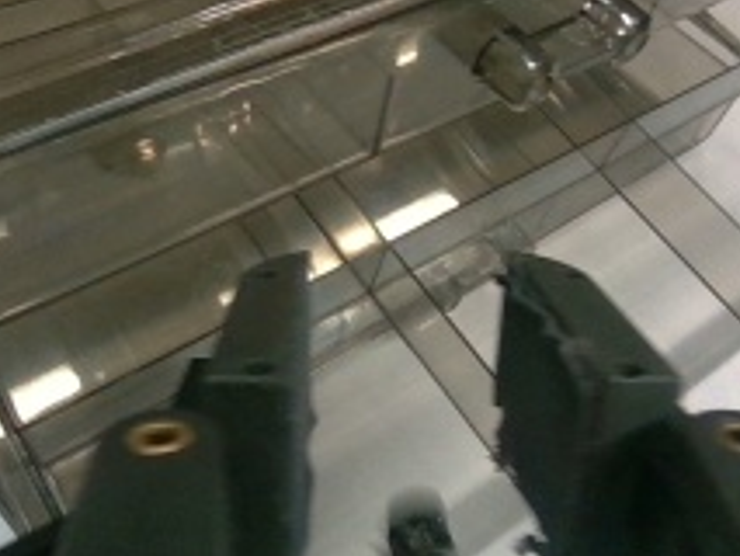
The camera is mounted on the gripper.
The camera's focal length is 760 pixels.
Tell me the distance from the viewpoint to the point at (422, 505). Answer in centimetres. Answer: 17.2 cm
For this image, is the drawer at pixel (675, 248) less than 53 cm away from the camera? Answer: yes
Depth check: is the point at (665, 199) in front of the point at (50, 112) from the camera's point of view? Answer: no
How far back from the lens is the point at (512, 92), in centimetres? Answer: 12.9 cm
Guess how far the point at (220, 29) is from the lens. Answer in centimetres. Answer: 9.8 cm
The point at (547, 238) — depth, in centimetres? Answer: 22.4 cm
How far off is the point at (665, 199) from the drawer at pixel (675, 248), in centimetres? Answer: 1.9 cm
